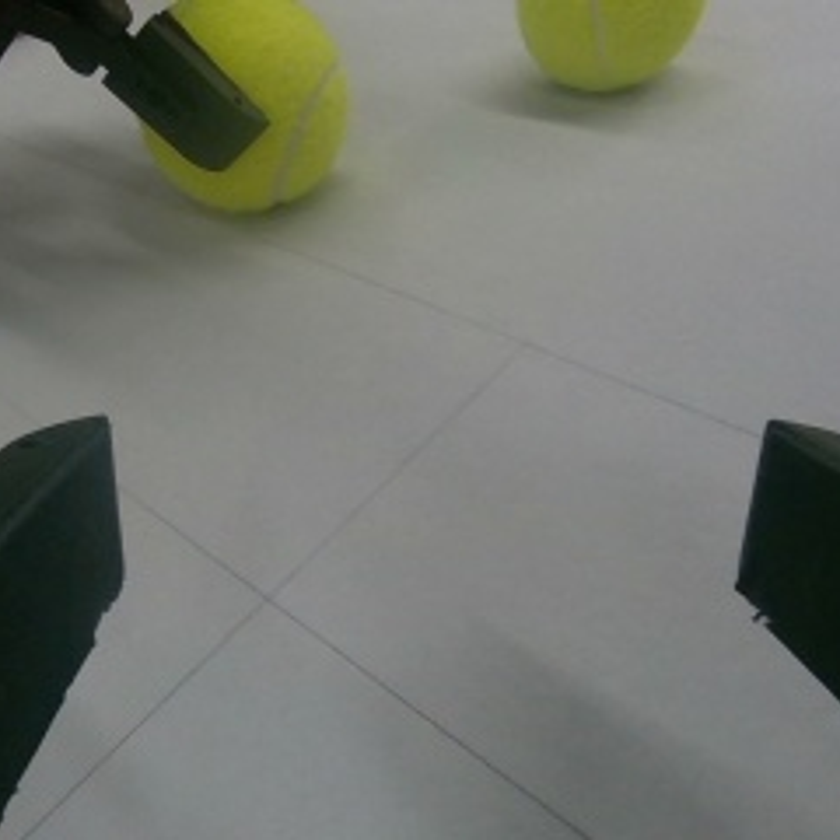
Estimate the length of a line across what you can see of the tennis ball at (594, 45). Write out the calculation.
True span ~ 5.5 cm
Endpoints: (526, 45), (684, 45)
Apparent span = 684 - 526 = 158 px
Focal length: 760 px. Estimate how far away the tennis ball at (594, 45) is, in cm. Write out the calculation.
Depth = focal length * true span / apparent span = 760 * 5.5 / 158 = 26.5 cm
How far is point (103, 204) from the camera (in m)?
0.27
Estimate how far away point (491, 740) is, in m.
0.12
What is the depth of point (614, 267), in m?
0.21
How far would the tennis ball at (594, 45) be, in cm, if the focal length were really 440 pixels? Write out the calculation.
Depth = focal length * true span / apparent span = 440 * 5.5 / 158 = 15.3 cm
